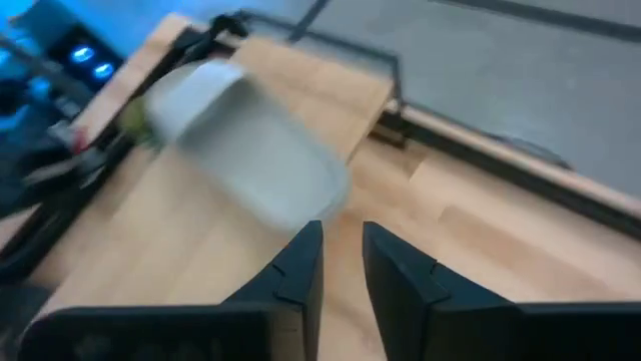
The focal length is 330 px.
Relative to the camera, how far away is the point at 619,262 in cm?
33.1

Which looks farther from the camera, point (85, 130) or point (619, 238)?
point (85, 130)

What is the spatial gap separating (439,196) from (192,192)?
0.29m

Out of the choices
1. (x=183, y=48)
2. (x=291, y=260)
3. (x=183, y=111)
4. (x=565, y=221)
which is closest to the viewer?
(x=291, y=260)

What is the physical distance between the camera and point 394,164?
43.8cm

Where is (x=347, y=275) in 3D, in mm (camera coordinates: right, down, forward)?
(34, 118, 405)

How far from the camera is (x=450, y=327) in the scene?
55 mm

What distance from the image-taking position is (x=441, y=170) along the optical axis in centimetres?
41.7

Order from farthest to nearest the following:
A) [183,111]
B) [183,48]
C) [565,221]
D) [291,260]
[183,48]
[565,221]
[183,111]
[291,260]

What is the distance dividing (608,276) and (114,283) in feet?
1.68

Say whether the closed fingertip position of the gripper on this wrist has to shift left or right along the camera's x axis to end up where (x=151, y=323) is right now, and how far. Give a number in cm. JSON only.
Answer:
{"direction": "left", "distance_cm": 2.9}

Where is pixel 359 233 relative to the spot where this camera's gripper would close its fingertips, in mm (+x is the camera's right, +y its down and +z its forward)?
(40, 49, 310)

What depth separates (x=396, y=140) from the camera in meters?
0.45

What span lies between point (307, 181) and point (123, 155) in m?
0.45

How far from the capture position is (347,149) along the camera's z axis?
0.31 metres

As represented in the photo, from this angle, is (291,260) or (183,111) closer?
(291,260)

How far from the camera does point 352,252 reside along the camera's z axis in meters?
0.41

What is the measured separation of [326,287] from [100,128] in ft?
1.79

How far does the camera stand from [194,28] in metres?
0.65

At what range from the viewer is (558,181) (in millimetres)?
363

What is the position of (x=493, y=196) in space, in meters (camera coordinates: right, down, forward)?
(0.207, 0.019, 0.387)

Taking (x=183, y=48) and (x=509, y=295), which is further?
(x=183, y=48)

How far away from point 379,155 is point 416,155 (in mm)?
49

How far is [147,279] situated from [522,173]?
16.98 inches

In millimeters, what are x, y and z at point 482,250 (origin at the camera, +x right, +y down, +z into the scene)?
(185, 80, 370)

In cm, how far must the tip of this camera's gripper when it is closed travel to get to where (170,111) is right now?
26.7

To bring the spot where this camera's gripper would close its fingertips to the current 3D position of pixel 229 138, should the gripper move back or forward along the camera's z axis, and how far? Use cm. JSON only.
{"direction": "forward", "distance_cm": 23.6}
